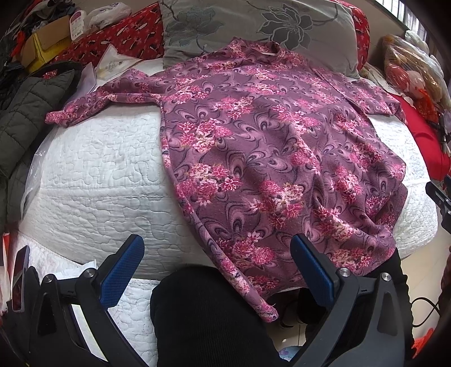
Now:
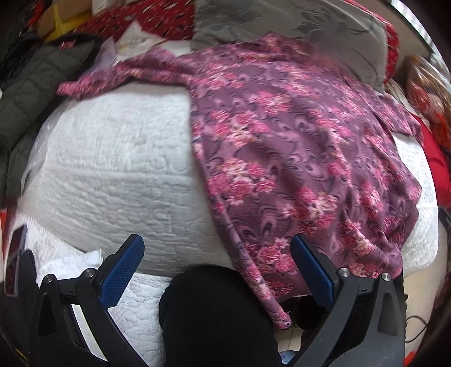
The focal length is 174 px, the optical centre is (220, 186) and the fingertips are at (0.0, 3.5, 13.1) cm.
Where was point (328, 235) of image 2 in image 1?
[299, 223]
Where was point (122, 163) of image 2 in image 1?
[106, 180]
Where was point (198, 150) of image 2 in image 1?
[166, 160]
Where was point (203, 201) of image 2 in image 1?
[175, 205]
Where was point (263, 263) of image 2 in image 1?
[240, 258]
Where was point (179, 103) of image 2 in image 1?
[151, 121]
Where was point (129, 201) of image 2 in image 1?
[114, 213]
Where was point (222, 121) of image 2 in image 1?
[188, 131]
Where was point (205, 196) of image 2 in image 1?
[175, 201]
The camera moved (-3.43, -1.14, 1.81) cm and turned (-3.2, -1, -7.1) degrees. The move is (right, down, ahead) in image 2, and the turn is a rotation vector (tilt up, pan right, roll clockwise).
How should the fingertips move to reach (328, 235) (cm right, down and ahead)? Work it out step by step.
Match in image 1: (299, 223)
Lens distortion: too large to triangulate
Depth by eye: about 16.9 cm
Right of the camera: about 12.7 cm
Down from the camera: about 5.6 cm
Offset = (right, down, depth) - fingertips = (12.7, 5.6, 16.9) - (0.0, 3.5, 13.1) = (12.7, 2.1, 3.8) cm
Between the fingers? no
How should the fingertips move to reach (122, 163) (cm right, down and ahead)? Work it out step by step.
Match in image 1: (106, 180)
Lens distortion: too large to triangulate
Depth by eye: about 21.5 cm
Right of the camera: about -13.7 cm
Down from the camera: about -3.3 cm
Offset = (right, down, depth) - fingertips = (-13.7, -3.3, 21.5) - (0.0, 3.5, 13.1) = (-13.7, -6.8, 8.4) cm
Between the fingers? no
